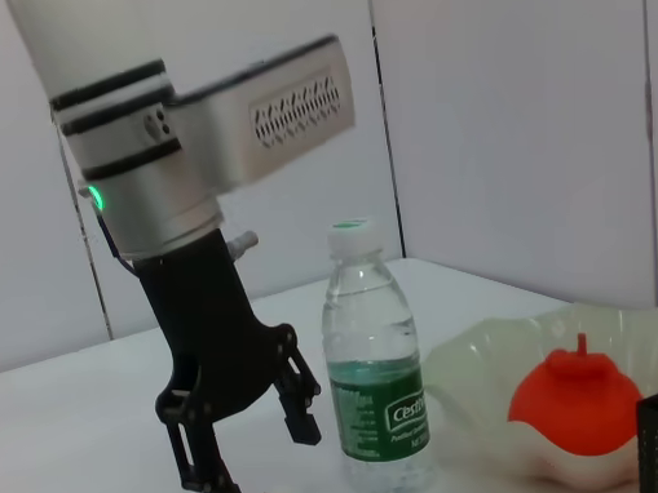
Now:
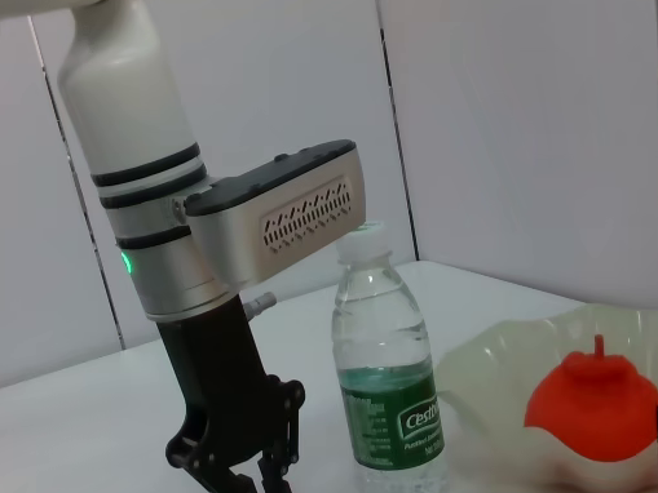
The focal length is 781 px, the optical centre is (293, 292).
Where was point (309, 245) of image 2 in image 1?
moved
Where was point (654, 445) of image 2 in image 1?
[634, 440]
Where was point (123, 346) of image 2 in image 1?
[111, 336]
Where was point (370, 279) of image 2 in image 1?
[361, 274]
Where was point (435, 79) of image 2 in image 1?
[426, 78]
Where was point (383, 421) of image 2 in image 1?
[371, 413]
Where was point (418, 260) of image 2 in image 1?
[405, 257]
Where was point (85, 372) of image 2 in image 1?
[74, 361]
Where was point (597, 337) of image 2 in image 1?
[580, 335]
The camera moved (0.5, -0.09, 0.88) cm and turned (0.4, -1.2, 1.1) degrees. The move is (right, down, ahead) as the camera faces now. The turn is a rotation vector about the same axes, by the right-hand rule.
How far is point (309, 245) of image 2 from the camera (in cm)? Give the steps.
Same point in image 1: it moved, so can't triangulate
Depth ≈ 38.4 cm
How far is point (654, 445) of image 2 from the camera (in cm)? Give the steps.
Same point in image 1: (634, 440)
Lens distortion: small
With the camera's turn undone = (634, 440) rotated by (-0.4, 1.2, -1.1) degrees = (657, 440)
Parallax in y = 440 − 445 = -5 px, too small to triangulate
Depth ≈ 41.7 cm
